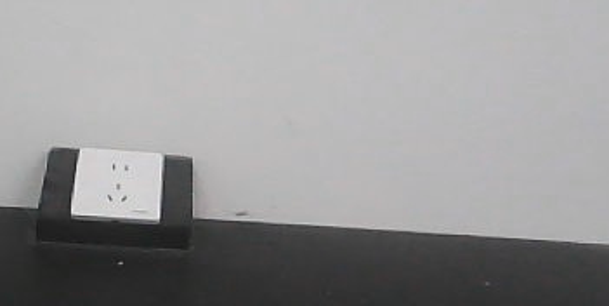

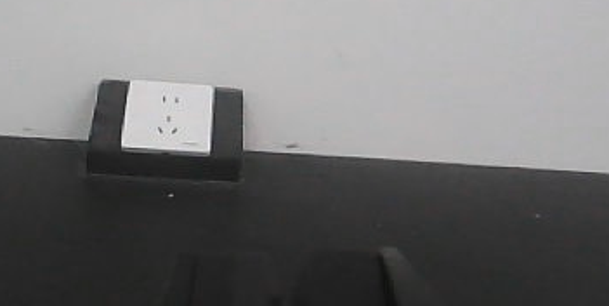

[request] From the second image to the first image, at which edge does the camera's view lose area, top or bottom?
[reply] bottom
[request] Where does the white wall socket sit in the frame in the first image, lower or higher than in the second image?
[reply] lower
